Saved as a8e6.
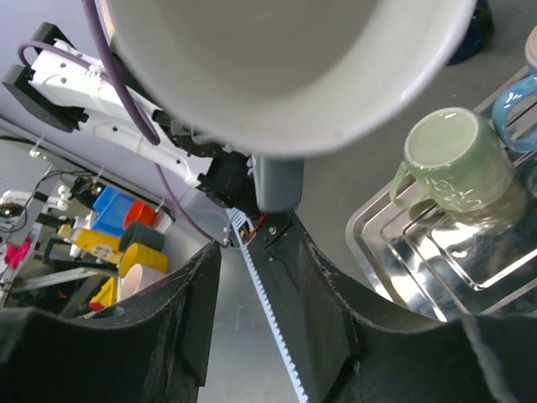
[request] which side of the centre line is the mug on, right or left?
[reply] right
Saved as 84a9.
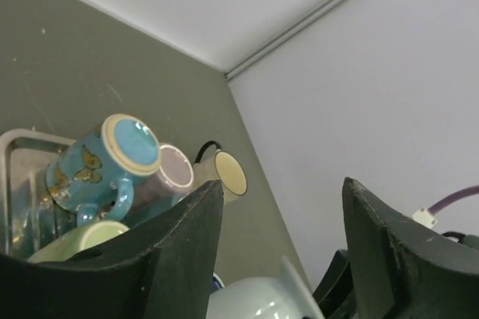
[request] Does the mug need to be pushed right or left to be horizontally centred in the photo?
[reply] right
